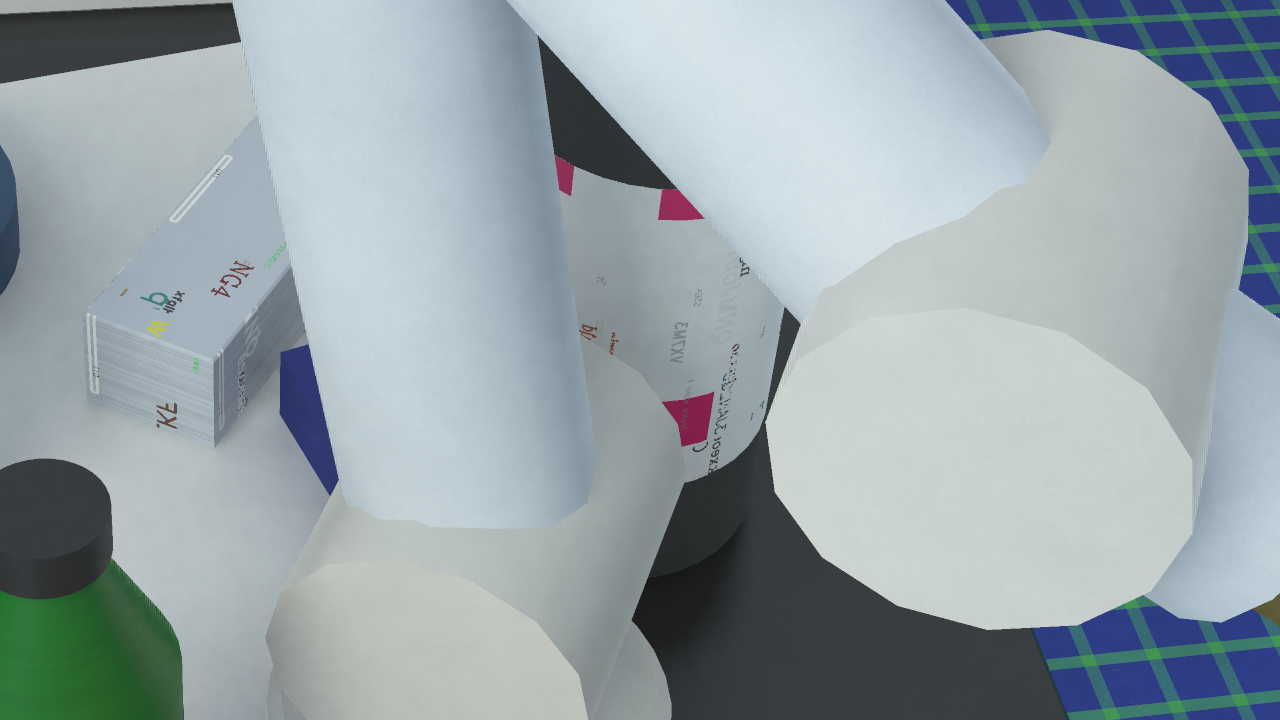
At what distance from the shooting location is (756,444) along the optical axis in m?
0.849

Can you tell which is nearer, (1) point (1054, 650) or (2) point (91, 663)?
(2) point (91, 663)

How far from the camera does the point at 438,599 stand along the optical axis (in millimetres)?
672

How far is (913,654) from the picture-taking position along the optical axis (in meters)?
0.841

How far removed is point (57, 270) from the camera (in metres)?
0.923

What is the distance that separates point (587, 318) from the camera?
0.777 metres

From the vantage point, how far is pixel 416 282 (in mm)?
627

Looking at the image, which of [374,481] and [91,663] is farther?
[374,481]

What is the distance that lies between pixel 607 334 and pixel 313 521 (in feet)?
0.426

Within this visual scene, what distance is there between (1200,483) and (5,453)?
0.439 metres

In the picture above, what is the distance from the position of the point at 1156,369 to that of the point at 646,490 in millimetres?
222

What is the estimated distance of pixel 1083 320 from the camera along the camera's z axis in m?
0.519

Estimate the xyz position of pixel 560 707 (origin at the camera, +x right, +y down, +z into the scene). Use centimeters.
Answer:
(-2.0, 8.5, 68.6)

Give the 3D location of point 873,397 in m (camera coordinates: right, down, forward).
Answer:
(0.045, 0.007, 0.537)

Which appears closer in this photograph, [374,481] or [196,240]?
[374,481]

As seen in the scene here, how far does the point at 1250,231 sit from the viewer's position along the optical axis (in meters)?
2.154

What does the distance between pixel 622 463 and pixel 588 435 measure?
2.2 cm

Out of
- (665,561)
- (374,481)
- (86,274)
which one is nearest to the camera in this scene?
(374,481)

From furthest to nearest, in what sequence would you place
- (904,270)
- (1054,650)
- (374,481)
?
(1054,650) > (374,481) > (904,270)

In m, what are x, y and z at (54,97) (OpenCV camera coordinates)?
(-0.207, -0.093, 0.987)

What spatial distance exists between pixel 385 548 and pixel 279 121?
116mm

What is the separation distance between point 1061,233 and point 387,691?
9.63 inches

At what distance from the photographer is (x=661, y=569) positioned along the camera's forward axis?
84.9cm
